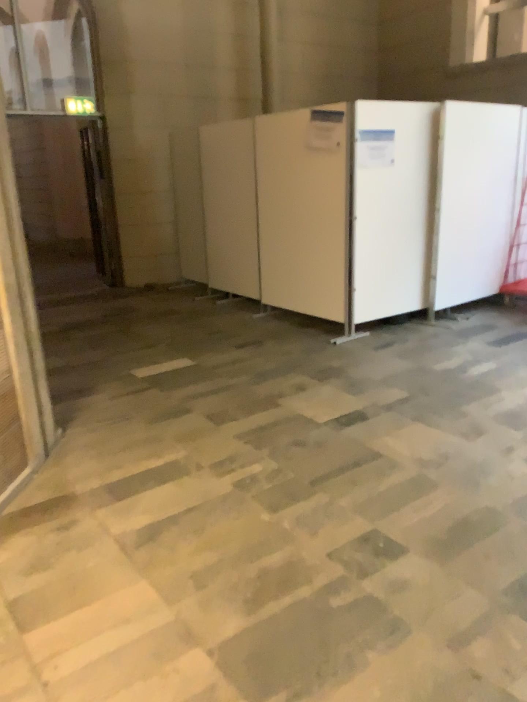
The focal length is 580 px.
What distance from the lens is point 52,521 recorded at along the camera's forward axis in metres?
2.55

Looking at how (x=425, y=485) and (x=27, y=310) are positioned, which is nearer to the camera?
(x=425, y=485)

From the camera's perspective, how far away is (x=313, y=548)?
2.30 metres

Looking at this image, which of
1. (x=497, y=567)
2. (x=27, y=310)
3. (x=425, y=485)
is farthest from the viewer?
(x=27, y=310)

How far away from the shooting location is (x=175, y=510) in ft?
8.54

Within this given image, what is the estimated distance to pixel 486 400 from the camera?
3.63 m

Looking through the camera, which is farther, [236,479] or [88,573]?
[236,479]

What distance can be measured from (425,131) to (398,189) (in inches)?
21.6

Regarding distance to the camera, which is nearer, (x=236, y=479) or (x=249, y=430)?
(x=236, y=479)

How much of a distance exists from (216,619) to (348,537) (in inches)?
25.9

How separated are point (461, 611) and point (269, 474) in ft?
3.82

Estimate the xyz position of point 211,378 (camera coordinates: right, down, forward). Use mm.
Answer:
(-373, 258, 4246)

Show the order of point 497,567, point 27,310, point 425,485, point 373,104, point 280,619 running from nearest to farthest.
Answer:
point 280,619
point 497,567
point 425,485
point 27,310
point 373,104

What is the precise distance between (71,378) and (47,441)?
4.37 ft

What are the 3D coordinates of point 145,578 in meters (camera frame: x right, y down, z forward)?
(-0.44, 0.88, 2.17)

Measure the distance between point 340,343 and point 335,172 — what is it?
1.42 m

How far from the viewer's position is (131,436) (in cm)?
336

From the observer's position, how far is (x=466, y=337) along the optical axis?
16.0ft

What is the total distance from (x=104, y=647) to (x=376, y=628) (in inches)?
34.6

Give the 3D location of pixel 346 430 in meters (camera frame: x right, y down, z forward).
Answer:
(0.48, 0.50, 3.32)

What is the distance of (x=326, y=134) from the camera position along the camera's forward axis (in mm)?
4789

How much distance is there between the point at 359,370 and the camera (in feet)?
14.0

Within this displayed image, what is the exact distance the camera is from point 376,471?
9.37ft
